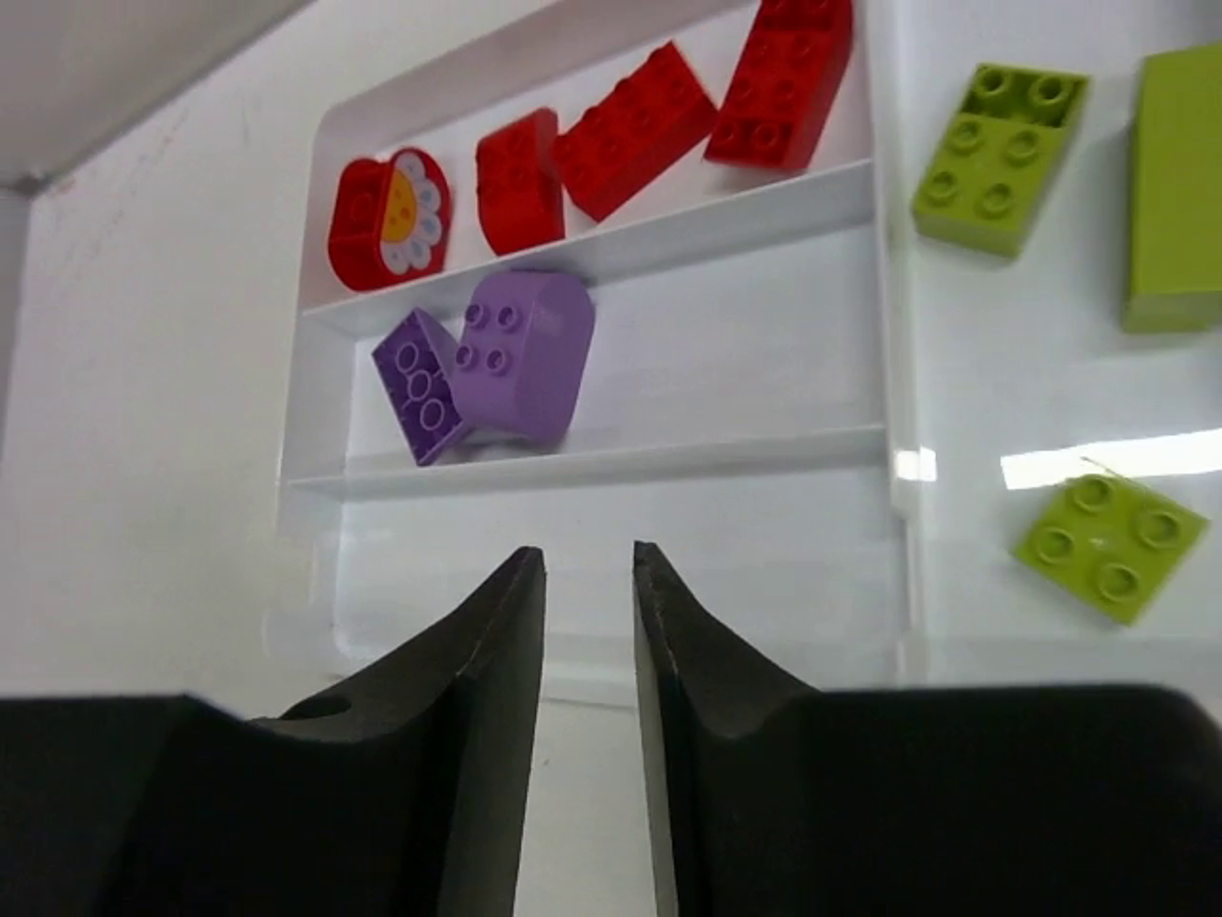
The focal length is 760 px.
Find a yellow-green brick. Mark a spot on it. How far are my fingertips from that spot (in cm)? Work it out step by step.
Where the fingertips would meet: pixel (588, 562), depth: about 14.9 cm
Yellow-green brick: pixel (1177, 132), depth: about 18.3 cm
Ahead = object depth - fingertip depth = 18.3 - 14.9 = 3.4 cm
Right of the fingertips: about 14.3 cm
Down from the fingertips: about -10.1 cm
Distance = sqrt(ahead^2 + right^2 + down^2) = sqrt(3.4^2 + 14.3^2 + (-10.1)^2) = 17.8 cm
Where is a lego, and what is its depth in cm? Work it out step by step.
Location: (982, 191)
Edges: (948, 129), (1052, 177)
Size in pixels = sqrt((1052 - 948)^2 + (177 - 129)^2) = 115 px
Physical size: about 3.2 cm
Depth = focal length * physical size / size in pixels = 760 * 3.2 / 115 = 21.1 cm
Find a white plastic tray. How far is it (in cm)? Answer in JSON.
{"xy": [825, 405], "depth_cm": 24.7}
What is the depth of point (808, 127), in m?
0.252
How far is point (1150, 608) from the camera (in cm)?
19.6
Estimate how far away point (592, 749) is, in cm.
27.4
